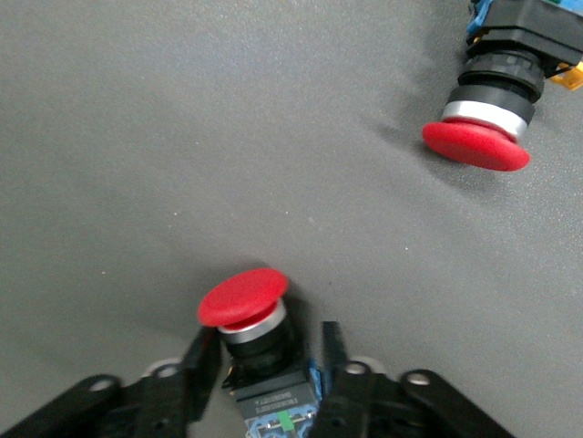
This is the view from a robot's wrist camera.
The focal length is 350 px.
### Determine whether the red-capped button at (246, 306) is wider than 7 cm. Answer yes or no.
No

